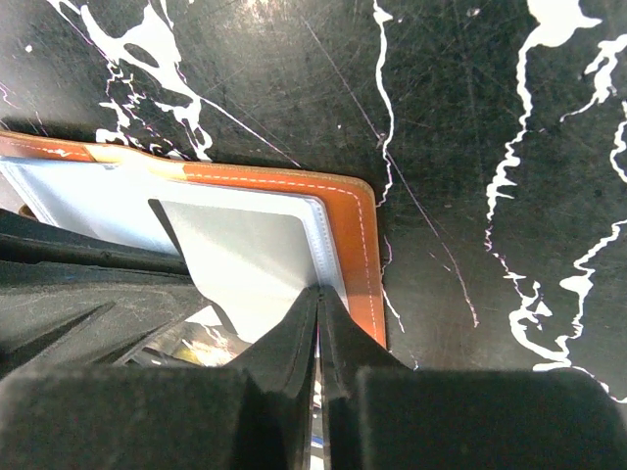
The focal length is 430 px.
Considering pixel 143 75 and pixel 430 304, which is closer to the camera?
pixel 143 75

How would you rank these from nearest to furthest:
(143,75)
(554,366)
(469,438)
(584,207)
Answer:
(469,438), (584,207), (143,75), (554,366)

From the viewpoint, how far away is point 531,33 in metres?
0.070

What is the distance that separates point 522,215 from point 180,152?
99 millimetres

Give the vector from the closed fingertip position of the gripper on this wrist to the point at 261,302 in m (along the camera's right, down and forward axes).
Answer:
(-0.022, 0.006, 0.019)

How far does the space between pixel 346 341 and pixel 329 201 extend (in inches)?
1.60

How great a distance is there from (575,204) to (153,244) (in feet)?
0.479

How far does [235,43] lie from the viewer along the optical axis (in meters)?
0.095

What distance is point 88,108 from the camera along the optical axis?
13.5 centimetres

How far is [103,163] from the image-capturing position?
0.482 ft

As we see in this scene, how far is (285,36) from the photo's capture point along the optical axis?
0.089 metres

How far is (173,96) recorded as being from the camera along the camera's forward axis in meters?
0.116

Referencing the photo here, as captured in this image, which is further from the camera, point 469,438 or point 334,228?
point 334,228

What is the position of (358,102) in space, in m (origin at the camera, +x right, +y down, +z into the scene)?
(0.010, -0.029, 0.094)

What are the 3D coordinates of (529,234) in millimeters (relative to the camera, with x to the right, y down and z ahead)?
(53, 0, 102)

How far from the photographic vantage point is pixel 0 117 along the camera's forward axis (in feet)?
0.533

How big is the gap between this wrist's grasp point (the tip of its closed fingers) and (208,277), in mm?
47

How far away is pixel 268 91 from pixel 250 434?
8.2cm

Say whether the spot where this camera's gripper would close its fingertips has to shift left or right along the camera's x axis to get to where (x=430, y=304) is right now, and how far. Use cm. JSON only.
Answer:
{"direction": "right", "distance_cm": 3.8}

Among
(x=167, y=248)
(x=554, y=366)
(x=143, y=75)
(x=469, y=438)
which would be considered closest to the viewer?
(x=469, y=438)

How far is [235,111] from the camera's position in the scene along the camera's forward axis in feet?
0.363

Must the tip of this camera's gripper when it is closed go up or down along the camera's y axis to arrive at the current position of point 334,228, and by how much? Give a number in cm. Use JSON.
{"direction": "up", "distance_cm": 2.2}

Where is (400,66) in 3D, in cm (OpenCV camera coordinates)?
(1.7, -3.3, 8.4)

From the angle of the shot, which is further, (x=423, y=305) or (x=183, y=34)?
(x=423, y=305)

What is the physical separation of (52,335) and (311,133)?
114mm

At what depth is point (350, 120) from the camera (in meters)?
0.098

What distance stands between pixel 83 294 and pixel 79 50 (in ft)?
0.251
